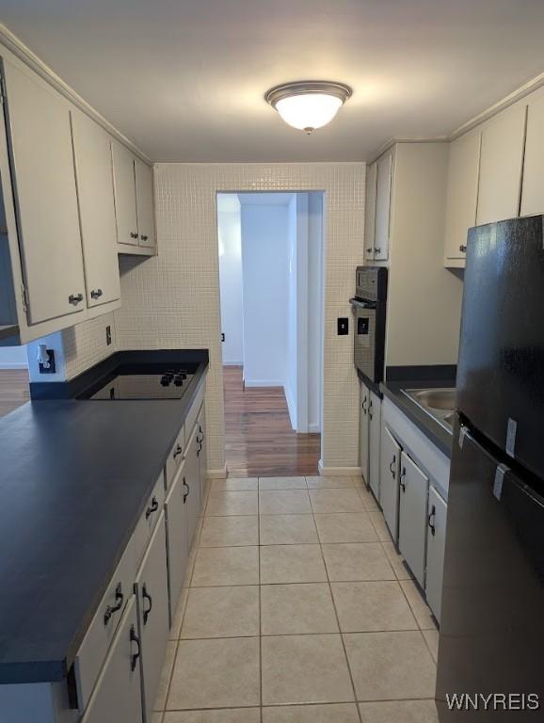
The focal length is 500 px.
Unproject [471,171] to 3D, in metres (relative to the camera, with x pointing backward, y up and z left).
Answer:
(-2.49, 0.94, -0.99)

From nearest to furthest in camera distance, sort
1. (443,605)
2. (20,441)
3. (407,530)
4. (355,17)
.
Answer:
(355,17) < (443,605) < (20,441) < (407,530)

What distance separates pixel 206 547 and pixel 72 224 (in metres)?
1.93

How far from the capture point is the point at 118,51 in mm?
1548

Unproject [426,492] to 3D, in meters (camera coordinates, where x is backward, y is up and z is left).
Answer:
(-2.25, -0.59, -0.69)

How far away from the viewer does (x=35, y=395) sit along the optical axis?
8.51 feet

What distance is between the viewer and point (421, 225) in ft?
9.34

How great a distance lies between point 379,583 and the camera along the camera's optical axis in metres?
2.58

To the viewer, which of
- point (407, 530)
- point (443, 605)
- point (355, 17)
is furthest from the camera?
point (407, 530)

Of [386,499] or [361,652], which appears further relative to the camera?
[386,499]

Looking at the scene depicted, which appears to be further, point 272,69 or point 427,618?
point 427,618

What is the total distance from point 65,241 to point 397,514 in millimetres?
2108

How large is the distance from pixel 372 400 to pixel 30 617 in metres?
2.55

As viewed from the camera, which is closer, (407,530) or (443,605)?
(443,605)

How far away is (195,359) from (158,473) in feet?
6.12

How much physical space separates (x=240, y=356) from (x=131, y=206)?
17.0ft

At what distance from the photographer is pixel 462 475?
1.48 meters

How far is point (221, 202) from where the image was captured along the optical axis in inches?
276

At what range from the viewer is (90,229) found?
212 centimetres

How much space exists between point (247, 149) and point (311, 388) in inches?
98.6

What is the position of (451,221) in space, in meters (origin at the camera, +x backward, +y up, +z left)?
(-2.77, 0.77, -0.99)

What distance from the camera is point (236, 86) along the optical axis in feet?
6.07

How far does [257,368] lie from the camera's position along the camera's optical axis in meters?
6.59
